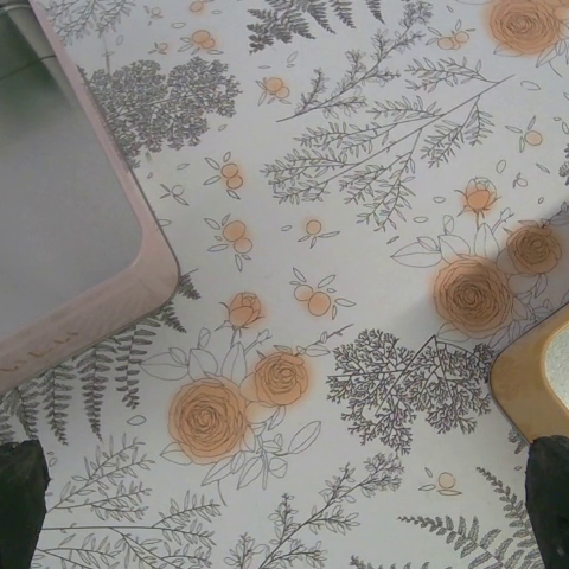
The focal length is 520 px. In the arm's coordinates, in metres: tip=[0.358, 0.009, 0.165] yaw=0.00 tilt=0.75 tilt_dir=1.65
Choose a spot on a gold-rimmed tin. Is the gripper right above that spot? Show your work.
Gold-rimmed tin: at (541, 369)
Where the gripper would land: (308, 454)
Error right in the picture ≈ 0.090 m
Error up in the picture ≈ 0.031 m
Picture right, in the arm's axes = (cos(yaw), sin(yaw)) = (cos(0.00), sin(0.00)) = (1.000, 0.000)
Picture up, in the arm's axes = (-sin(yaw), cos(yaw)) = (0.000, 1.000)
Move = error right × picture right + error up × picture up = 0.090 × (1.000, 0.000) + 0.031 × (0.000, 1.000) = (0.090, 0.031) m
Target = tip + move = (0.358, 0.009) + (0.090, 0.031) = (0.448, 0.040) m
Length of the move = √(0.090² + 0.031²) = 0.095 m
Lined up (within 0.02 m)? 0.095 ≥ 0.02, so no
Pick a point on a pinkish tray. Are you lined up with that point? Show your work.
Pinkish tray: at (126, 298)
Where the gripper would land: (308, 454)
Error right in the picture ≈ -0.083 m
Error up in the picture ≈ 0.071 m
Picture right, in the arm's axes = (cos(yaw), sin(yaw)) = (cos(0.00), sin(0.00)) = (1.000, 0.000)
Picture up, in the arm's axes = (-sin(yaw), cos(yaw)) = (0.000, 1.000)
Move = error right × picture right + error up × picture up = -0.083 × (1.000, 0.000) + 0.071 × (0.000, 1.000) = (-0.083, 0.071) m
Target = tip + move = (0.358, 0.009) + (-0.083, 0.071) = (0.275, 0.080) m
Length of the move = √((-0.083)² + 0.071²) = 0.109 m
Lined up (within 0.02 m)? 0.109 ≥ 0.02, so no
